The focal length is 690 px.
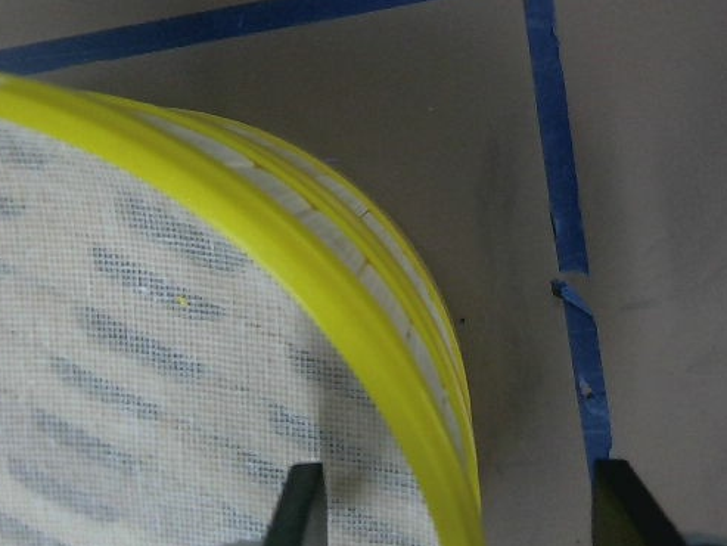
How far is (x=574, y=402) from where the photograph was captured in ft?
0.78

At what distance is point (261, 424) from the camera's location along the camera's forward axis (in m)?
0.16

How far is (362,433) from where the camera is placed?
15.5 cm

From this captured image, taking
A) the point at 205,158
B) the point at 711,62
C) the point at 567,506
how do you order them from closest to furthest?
the point at 205,158
the point at 711,62
the point at 567,506

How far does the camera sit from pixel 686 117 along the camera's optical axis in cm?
21.9

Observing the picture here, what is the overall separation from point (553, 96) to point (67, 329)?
16.1 cm

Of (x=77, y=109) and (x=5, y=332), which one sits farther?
(x=5, y=332)

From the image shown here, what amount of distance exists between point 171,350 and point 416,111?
0.382ft

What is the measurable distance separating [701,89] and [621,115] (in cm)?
2.7

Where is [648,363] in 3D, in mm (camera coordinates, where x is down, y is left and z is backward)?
(32, -99, -234)

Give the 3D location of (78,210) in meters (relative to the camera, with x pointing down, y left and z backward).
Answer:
(-0.014, 0.063, -0.156)

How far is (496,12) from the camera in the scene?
220mm

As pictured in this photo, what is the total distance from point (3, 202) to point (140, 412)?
56 mm

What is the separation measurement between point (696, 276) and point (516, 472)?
0.305 feet

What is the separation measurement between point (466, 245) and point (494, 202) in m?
0.02

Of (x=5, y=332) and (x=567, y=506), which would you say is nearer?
(x=5, y=332)

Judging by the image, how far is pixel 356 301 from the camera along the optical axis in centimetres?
11.6

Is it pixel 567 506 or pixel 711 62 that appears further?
pixel 567 506

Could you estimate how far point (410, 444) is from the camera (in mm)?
117

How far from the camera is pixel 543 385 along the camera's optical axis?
0.784 feet

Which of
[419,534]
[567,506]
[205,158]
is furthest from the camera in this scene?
[567,506]

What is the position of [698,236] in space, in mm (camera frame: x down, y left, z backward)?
(-12, -113, -225)

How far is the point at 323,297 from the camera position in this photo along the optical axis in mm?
114
